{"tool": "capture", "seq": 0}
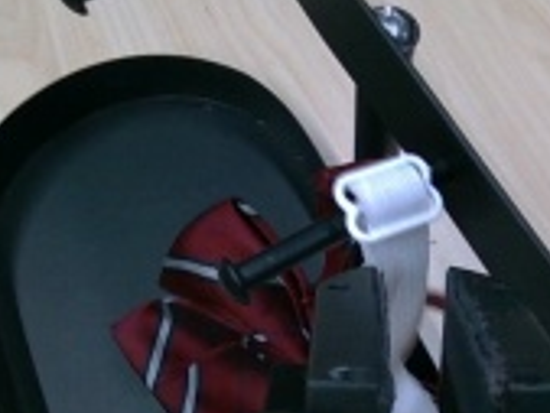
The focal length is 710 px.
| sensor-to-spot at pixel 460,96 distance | 34.8cm. |
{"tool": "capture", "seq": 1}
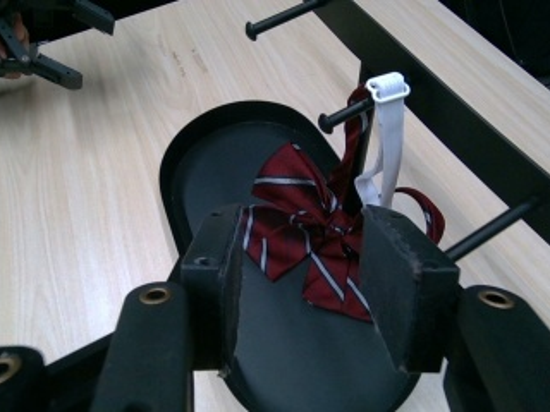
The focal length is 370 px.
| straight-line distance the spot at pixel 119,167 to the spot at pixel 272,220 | 18.2cm. |
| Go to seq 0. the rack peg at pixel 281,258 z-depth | 9.6cm. |
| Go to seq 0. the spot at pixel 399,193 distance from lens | 10.8cm. |
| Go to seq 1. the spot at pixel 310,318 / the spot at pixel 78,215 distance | 23.8cm. |
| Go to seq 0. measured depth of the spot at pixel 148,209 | 32.5cm. |
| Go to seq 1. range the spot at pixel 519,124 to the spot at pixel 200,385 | 37.7cm. |
